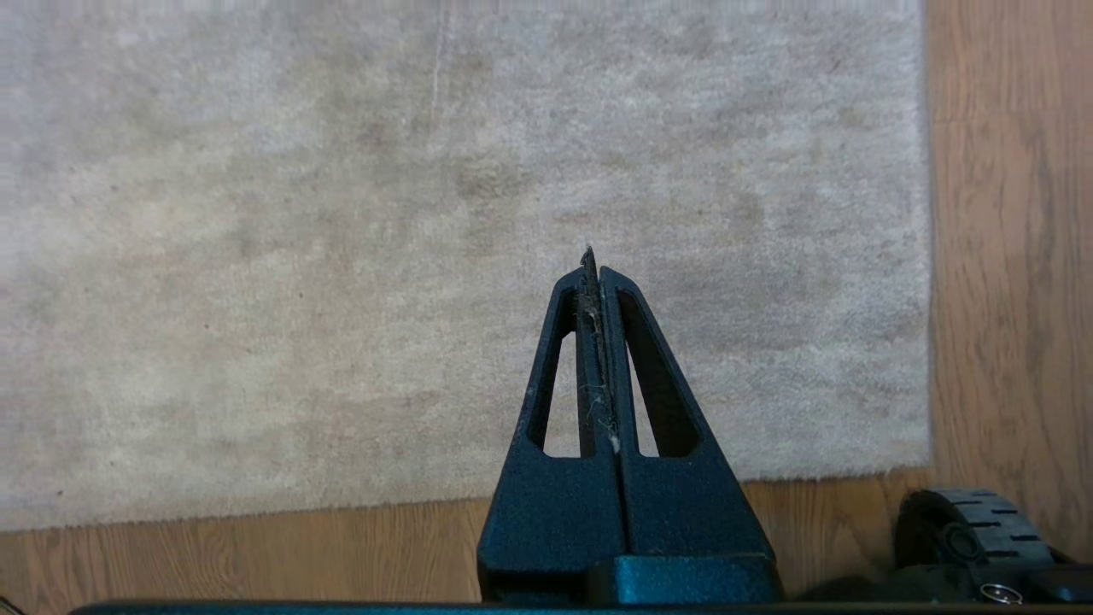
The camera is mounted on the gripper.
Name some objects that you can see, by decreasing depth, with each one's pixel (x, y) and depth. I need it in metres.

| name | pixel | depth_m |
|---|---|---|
| beige rug | [259, 257] | 0.584 |
| black rubber wheel | [933, 526] | 0.491 |

